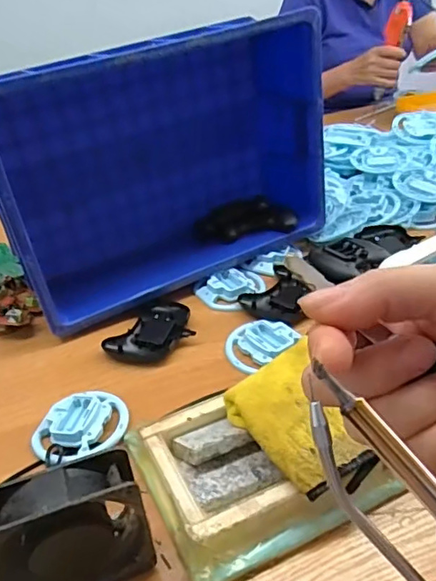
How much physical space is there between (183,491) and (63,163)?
514 millimetres

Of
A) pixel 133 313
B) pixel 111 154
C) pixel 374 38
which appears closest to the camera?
pixel 133 313

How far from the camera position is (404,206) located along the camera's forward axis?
0.910 metres

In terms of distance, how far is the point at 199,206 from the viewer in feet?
2.896

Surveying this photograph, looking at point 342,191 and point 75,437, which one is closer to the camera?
point 75,437

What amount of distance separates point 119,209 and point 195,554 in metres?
0.542

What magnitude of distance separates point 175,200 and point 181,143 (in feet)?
0.292

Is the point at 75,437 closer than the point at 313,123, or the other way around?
the point at 75,437

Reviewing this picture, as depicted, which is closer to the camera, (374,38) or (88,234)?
(88,234)

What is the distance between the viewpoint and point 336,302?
0.183 m

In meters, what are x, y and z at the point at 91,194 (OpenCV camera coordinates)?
(-0.194, -0.147, 0.792)

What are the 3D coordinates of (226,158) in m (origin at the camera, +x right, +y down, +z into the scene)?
(0.014, -0.221, 0.887)

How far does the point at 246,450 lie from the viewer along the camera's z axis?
1.639 feet

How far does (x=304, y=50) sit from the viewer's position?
0.733m

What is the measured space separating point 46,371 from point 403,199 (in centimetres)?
65.0

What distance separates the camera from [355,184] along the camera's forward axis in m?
0.989

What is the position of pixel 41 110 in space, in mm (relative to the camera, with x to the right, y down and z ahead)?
(-239, -242, 703)

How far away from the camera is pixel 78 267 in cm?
81.5

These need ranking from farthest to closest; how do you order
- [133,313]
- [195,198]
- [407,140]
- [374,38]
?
1. [374,38]
2. [407,140]
3. [195,198]
4. [133,313]

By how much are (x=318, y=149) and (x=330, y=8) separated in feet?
2.794

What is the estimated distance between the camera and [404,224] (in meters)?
0.904

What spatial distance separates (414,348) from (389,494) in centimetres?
34.5

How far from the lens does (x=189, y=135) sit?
0.838m
